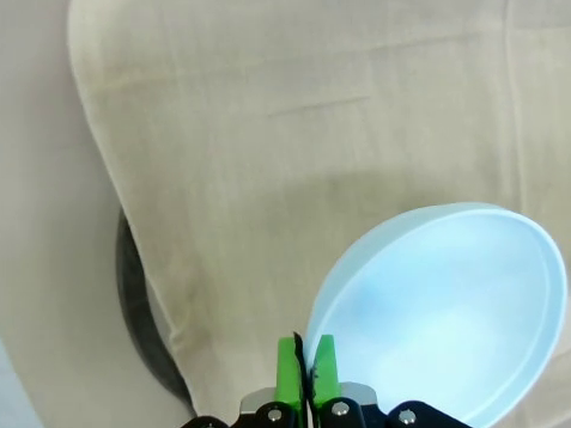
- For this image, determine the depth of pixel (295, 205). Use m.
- Approximately 0.20 meters.
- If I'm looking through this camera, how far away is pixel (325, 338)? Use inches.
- Depth: 5 inches.
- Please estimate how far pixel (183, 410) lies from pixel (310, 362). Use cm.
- Around 13 centimeters.
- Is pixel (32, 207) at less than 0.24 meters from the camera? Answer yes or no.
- Yes.
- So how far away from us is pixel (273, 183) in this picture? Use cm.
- Depth: 19 centimeters.
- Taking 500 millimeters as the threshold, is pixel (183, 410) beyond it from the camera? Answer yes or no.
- No.
